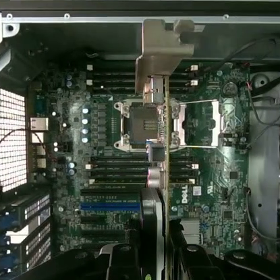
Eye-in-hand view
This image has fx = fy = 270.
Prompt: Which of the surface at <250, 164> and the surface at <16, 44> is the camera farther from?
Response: The surface at <250, 164>

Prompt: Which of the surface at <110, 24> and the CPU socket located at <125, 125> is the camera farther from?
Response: The CPU socket located at <125, 125>

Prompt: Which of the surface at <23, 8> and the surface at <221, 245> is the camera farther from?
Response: The surface at <221, 245>

